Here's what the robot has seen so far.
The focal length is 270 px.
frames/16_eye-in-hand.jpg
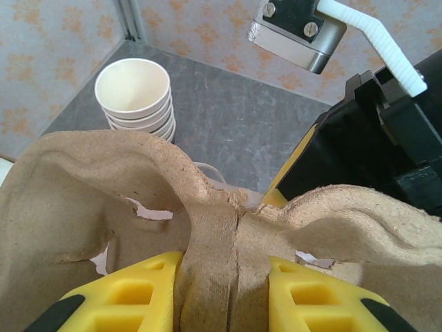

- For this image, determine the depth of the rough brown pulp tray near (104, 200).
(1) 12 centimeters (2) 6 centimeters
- 1
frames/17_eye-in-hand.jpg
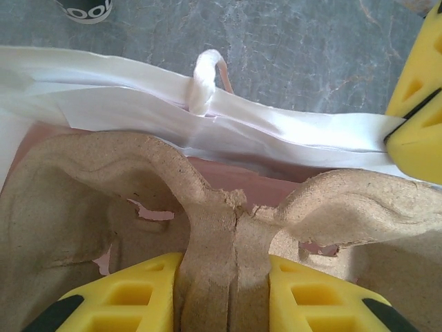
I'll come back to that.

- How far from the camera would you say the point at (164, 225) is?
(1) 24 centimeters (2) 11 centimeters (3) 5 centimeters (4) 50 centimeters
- 2
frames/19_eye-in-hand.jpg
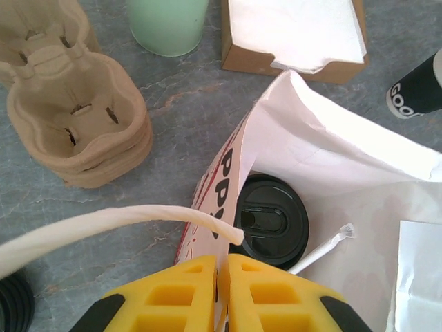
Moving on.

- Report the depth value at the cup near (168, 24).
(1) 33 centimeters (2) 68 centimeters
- 1
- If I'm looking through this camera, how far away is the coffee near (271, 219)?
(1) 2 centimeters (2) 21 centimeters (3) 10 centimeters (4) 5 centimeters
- 2
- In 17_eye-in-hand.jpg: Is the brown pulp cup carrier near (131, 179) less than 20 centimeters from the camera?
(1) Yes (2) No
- 1
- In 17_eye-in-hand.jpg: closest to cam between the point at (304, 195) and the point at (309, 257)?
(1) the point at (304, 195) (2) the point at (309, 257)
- 1
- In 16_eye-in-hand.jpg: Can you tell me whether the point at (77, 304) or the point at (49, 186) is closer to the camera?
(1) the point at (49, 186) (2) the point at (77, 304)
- 2
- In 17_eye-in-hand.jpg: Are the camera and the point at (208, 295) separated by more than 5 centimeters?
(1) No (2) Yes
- 2
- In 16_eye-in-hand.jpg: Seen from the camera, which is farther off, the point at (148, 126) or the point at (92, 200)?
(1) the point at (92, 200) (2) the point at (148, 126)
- 2
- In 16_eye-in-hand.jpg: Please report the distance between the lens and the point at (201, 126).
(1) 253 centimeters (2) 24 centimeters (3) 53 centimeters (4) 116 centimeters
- 3
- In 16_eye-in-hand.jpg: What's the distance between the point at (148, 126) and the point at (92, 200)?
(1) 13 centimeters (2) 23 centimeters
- 2
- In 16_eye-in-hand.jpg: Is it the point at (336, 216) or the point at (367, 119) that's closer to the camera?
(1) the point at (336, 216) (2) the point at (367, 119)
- 1
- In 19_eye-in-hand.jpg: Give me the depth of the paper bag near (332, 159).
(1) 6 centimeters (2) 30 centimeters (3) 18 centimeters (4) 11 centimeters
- 3
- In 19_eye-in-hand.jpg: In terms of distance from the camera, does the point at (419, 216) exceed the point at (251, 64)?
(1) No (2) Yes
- 1
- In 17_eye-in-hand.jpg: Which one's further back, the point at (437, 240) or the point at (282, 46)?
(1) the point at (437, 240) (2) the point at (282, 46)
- 2
